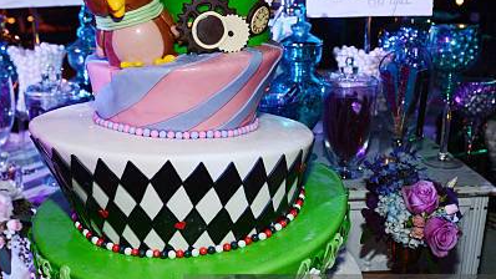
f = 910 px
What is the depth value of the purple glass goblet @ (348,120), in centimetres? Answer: roughly 161 cm
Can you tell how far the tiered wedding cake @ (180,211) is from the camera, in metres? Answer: roughly 1.12 m
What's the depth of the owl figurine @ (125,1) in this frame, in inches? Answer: roughly 43 in
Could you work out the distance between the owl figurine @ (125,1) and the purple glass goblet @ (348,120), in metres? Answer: roughly 0.62 m
